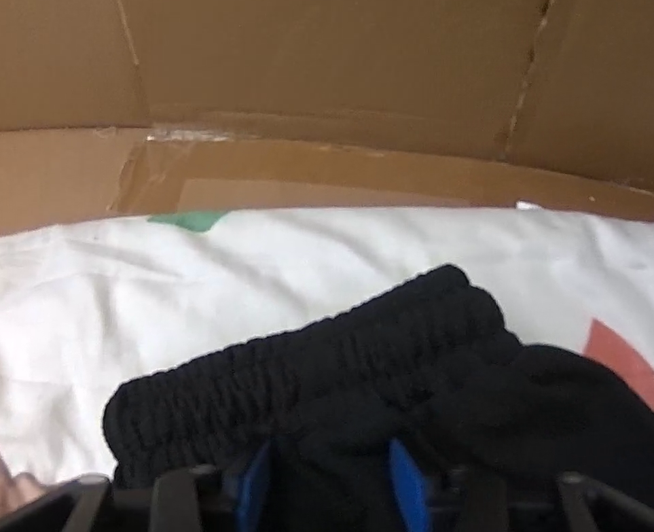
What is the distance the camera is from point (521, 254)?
21.2 centimetres

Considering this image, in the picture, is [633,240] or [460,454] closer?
[460,454]

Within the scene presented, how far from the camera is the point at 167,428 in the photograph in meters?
0.145

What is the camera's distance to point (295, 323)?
7.77 inches

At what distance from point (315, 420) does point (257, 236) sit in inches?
4.18

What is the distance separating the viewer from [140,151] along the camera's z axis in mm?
271

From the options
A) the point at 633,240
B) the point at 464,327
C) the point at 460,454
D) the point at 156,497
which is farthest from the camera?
the point at 633,240

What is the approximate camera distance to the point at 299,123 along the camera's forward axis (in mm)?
267

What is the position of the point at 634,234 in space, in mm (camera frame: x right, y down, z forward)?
(152, -20, 215)

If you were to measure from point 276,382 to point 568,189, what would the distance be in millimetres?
208

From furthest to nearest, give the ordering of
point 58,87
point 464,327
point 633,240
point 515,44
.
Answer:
point 58,87 > point 515,44 > point 633,240 > point 464,327

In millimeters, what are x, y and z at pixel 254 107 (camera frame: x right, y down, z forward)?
(-46, -102, 305)

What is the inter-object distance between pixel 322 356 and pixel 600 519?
8.8 cm

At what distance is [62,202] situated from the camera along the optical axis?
0.251 m

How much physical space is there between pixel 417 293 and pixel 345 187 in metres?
0.112

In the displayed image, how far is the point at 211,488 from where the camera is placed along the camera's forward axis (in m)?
0.096

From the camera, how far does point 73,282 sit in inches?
8.15

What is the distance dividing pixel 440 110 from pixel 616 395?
0.648ft

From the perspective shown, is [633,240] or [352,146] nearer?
[633,240]

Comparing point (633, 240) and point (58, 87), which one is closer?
point (633, 240)

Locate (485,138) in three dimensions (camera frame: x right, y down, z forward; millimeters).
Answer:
(91, -76, 276)

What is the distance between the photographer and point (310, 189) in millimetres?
254
